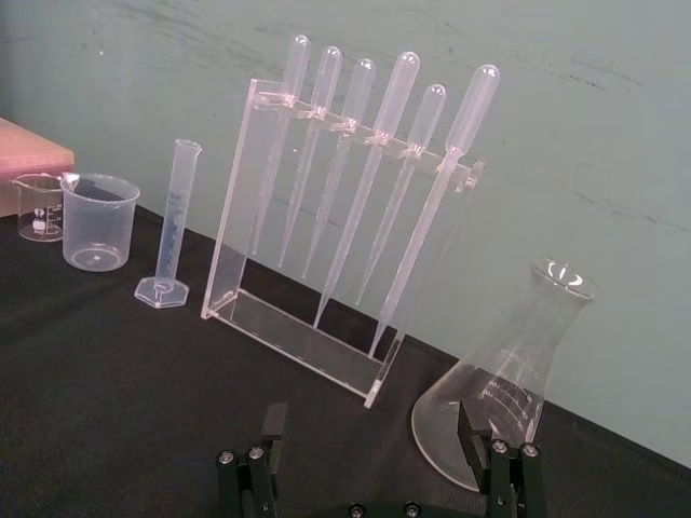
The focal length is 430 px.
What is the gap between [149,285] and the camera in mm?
357

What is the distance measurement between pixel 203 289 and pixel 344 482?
0.211m

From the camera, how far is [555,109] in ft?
1.767

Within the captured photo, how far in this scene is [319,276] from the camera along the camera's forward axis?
678 mm

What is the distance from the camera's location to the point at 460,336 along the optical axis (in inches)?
26.91

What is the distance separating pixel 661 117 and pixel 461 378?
0.450m

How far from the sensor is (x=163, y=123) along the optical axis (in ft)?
2.456

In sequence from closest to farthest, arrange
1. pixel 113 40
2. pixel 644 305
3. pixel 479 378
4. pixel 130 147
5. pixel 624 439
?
1. pixel 479 378
2. pixel 624 439
3. pixel 644 305
4. pixel 113 40
5. pixel 130 147

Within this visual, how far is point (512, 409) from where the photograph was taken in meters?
0.256

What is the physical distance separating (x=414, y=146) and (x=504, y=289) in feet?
1.392

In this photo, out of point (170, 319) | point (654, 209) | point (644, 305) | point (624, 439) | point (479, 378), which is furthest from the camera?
point (644, 305)

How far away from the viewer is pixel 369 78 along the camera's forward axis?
10.31 inches

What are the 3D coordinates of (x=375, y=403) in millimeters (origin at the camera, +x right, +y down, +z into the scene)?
(20, 106, 328)

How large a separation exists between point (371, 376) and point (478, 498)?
11.5 centimetres

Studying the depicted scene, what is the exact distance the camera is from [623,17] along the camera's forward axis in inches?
19.18

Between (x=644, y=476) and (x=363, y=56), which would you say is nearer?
(x=644, y=476)

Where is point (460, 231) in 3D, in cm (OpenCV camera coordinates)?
(16.4, -5.1, 62.9)

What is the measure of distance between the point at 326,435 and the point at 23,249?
0.964ft

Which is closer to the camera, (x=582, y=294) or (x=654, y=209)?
(x=582, y=294)

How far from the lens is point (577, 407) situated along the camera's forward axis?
0.653 meters

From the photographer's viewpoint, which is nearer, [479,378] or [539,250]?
[479,378]

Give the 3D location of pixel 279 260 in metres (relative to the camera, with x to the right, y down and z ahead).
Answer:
(-0.127, -0.010, 0.763)

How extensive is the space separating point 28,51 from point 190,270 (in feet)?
2.397
